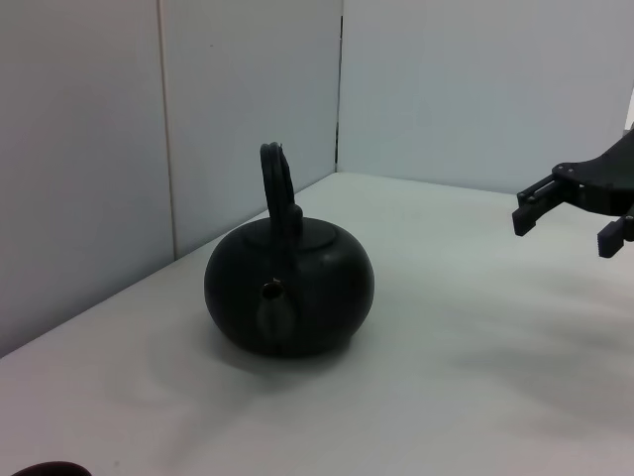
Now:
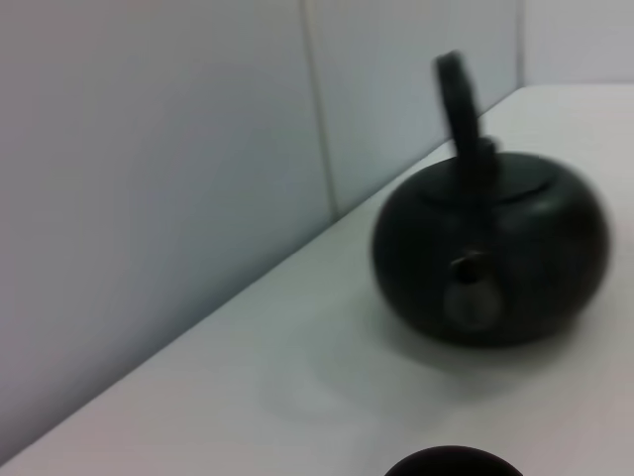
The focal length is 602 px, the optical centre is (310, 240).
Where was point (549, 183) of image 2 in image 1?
[333, 242]
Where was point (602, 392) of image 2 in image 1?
[358, 388]
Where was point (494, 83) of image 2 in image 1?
[314, 166]
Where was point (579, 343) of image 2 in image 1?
[348, 358]
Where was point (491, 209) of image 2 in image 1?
[293, 255]
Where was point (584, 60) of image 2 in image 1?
[383, 157]
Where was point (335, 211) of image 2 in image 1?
[175, 255]
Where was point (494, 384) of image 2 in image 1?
[287, 384]
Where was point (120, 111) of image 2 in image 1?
[2, 151]
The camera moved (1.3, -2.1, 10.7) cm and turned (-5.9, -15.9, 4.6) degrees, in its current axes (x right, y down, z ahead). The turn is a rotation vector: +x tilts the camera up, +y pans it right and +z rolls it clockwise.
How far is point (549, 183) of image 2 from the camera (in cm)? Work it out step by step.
Same point in image 1: (333, 242)
Lens distortion: small
Without the rotation = (333, 242) rotated by (5.9, 15.9, -4.6) degrees = (505, 169)
Shift in x = 505 − 549 = -44 px
Pixels from centre = 505 − 310 = 195 px
Depth = (focal length × move right − pixels from centre × move ahead) ÷ shift = (602 × 1.3 − 195 × 10.7) ÷ (-44) = (782.6 − 2086.5) ÷ (-44) = -1303.9 ÷ (-44) = 29.6 cm
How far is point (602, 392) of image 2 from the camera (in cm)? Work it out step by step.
Same point in image 1: (358, 388)
Lens distortion: small
Without the rotation = (358, 388) rotated by (5.9, 15.9, -4.6) degrees = (542, 319)
Shift in y = 319 − 392 = -73 px
Pixels from centre = 319 − 240 = 79 px
Depth = (focal length × move down − pixels from centre × move ahead) ÷ shift = (602 × (-2.1) − 79 × 10.7) ÷ (-73) = (-1264.2 − 845.3) ÷ (-73) = -2109.5 ÷ (-73) = 28.9 cm
